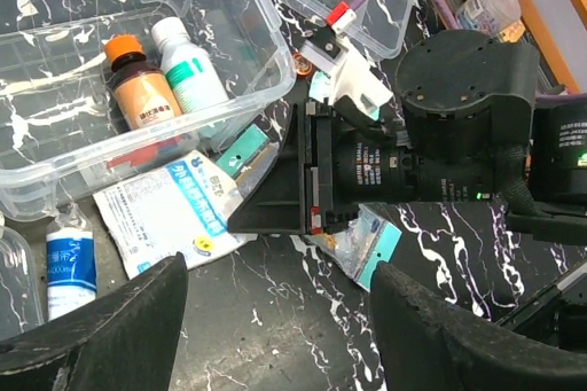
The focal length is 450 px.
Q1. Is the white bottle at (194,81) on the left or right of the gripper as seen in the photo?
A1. left

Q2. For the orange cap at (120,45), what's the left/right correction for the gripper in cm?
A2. 12.9 cm left

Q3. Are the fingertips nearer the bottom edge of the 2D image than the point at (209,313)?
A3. no

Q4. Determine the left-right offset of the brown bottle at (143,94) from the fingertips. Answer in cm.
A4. 10.7 cm left

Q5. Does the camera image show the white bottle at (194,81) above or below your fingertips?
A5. above

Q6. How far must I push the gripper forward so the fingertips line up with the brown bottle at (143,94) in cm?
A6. 21.2 cm

